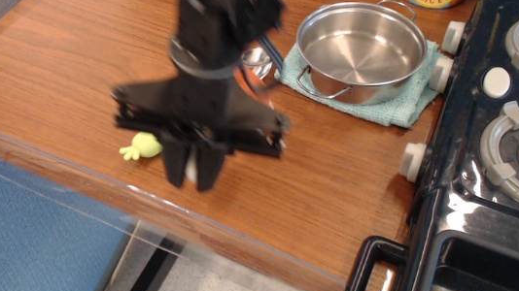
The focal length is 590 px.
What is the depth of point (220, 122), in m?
0.33
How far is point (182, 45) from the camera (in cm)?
30.0
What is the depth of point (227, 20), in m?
0.28
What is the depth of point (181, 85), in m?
0.31
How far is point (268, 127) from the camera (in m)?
0.33
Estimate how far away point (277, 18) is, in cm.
29.5
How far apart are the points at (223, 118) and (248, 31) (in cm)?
6.6
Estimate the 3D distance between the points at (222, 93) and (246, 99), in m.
0.04
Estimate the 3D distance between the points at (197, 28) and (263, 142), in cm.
9.3
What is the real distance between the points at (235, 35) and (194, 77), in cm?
3.2
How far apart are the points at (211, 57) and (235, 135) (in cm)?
7.4
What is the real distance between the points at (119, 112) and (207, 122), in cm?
5.6
